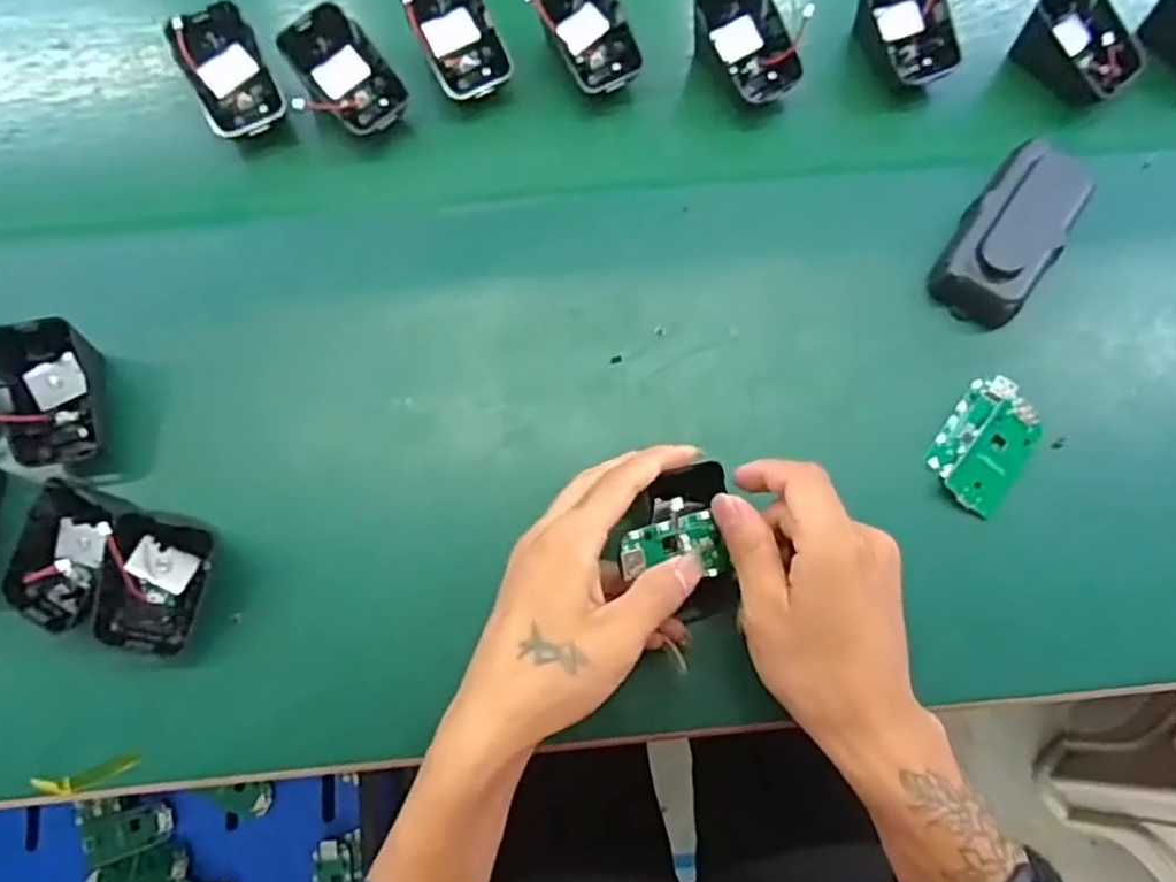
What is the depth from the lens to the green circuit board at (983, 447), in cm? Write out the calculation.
Edge pixels: (1019, 387), (948, 497)
True size across the line of sight ≈ 6.9 cm
Size in the image = √((1019 - 948)² + (497 - 387)²) = 131 px
Focal length ≈ 810 px
Distance from the camera = focal length · true size / size in the image = 810 · 6.9 / 131 = 42.7 cm
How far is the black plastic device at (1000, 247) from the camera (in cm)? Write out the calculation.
Edge pixels: (1070, 155), (953, 316)
True size across the line of sight ≈ 10.9 cm
Size in the image = √((1070 - 953)² + (316 - 155)²) = 199 px
Distance from the camera = focal length · true size / size in the image = 810 · 10.9 / 199 = 44.4 cm
